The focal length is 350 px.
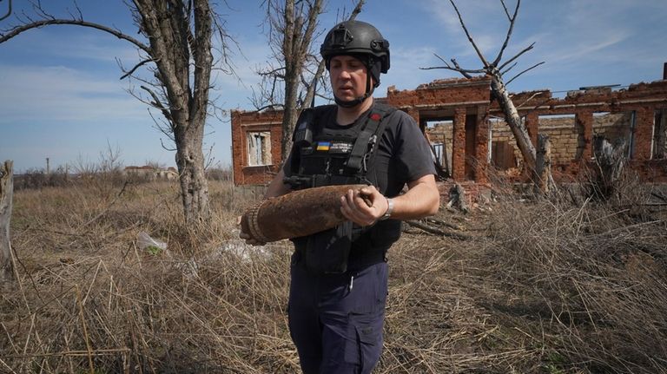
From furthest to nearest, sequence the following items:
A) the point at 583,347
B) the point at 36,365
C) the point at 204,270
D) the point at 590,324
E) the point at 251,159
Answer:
the point at 251,159 > the point at 204,270 > the point at 590,324 > the point at 583,347 > the point at 36,365

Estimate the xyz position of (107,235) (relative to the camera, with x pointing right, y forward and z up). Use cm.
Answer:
(-396, 612, -85)

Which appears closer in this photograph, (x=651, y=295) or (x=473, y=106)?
(x=651, y=295)

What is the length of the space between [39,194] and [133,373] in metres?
16.4

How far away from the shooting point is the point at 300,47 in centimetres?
827

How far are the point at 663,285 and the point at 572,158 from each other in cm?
1644

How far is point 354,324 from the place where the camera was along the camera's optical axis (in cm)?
130

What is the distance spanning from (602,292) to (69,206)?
1048 cm

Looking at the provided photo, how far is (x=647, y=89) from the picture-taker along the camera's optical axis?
13.6 m

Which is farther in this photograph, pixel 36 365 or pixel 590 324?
pixel 590 324

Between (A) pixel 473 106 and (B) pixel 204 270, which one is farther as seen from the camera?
(A) pixel 473 106

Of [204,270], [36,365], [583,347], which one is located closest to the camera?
[36,365]

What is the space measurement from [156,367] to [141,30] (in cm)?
598

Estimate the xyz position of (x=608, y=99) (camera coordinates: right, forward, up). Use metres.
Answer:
(10.97, 13.95, 3.50)

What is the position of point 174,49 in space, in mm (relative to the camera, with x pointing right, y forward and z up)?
(-2981, 6539, 2583)

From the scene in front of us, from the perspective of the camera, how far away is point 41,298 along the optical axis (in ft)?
8.27

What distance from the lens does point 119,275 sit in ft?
8.82

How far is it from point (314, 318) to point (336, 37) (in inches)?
46.0

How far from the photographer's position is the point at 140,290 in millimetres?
2762

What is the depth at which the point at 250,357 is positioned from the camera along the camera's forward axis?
248cm

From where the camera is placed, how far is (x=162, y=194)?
30.9ft

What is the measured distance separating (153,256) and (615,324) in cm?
426

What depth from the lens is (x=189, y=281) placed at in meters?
3.34
